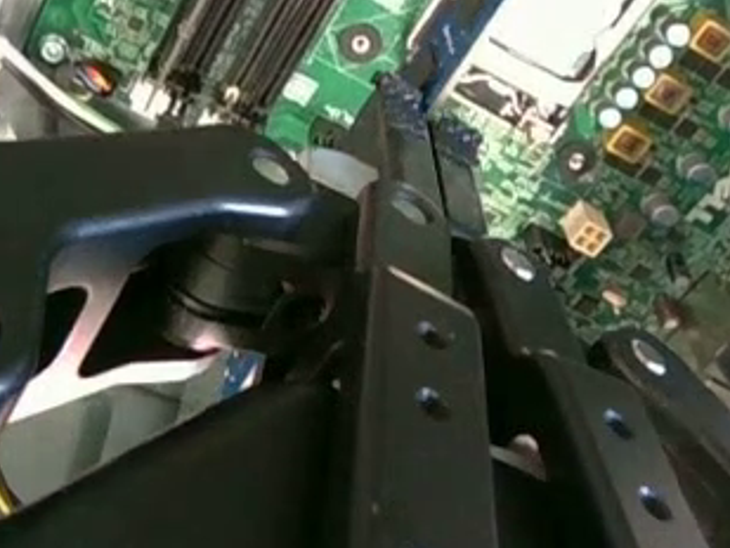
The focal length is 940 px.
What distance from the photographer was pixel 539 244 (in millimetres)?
296

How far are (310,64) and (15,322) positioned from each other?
19.5 cm

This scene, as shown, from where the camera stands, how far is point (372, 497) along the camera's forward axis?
0.070 meters

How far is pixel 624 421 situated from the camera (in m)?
0.096

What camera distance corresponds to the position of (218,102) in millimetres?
258

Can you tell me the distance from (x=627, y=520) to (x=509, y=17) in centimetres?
19.1

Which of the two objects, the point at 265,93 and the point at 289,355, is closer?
the point at 289,355

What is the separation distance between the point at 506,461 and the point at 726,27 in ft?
0.638

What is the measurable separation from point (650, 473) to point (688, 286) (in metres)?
0.234

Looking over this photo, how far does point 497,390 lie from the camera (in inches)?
4.20

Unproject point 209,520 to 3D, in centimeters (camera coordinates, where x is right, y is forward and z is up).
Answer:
(-1.2, 7.0, -1.8)

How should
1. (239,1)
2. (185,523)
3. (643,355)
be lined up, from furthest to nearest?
(239,1), (643,355), (185,523)

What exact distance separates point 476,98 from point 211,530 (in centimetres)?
21.0

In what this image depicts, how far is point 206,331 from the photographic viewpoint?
0.110m

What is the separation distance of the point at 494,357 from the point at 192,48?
0.553ft

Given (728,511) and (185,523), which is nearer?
(185,523)

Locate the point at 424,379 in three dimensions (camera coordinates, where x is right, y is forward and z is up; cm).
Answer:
(0.5, 8.7, -0.9)

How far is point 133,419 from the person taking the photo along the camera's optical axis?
1.075 ft

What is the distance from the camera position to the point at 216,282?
10.9 centimetres

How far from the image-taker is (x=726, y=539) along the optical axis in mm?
104

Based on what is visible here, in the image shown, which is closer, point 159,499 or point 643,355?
point 159,499

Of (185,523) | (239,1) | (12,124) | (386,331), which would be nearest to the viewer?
(185,523)

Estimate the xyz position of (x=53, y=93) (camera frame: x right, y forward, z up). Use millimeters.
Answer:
(-85, 251, 49)
